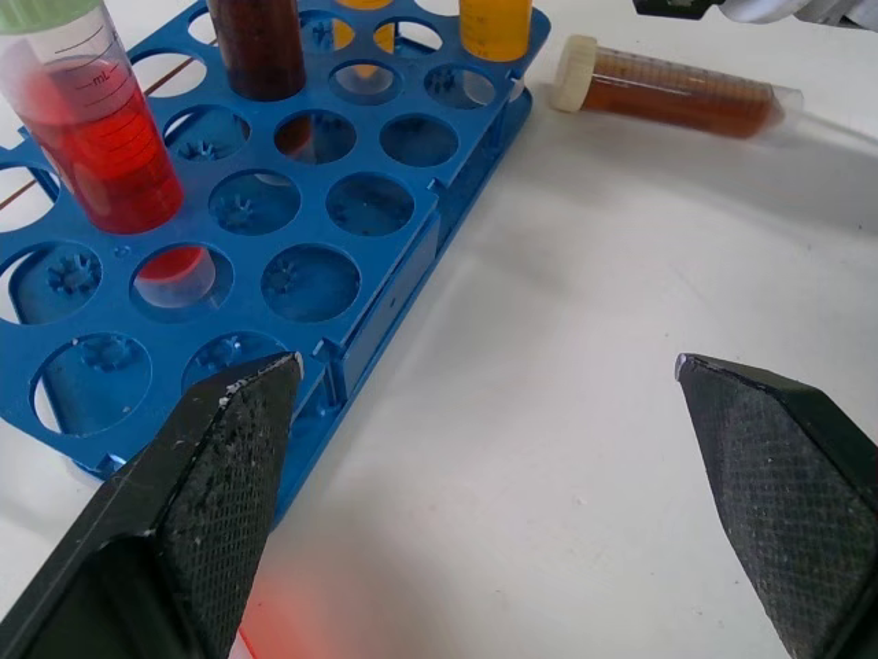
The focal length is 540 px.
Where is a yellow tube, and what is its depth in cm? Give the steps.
Location: (495, 26)
Edges: (461, 30), (528, 30)
Span in the image = 528 - 461 = 67 px
Real span: about 2.7 cm
Distance = focal length * real span / span in the image = 540 * 2.7 / 67 = 21.8 cm
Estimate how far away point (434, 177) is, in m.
0.180
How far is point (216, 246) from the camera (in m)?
0.157
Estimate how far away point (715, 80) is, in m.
0.257
